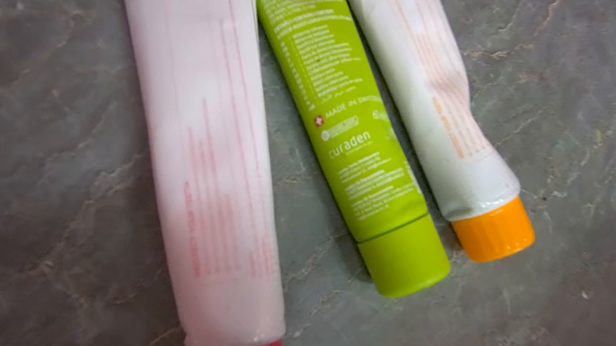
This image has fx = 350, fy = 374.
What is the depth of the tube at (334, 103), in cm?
13.4
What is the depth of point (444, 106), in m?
0.143
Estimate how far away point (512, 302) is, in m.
0.178
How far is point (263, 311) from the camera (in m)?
0.109
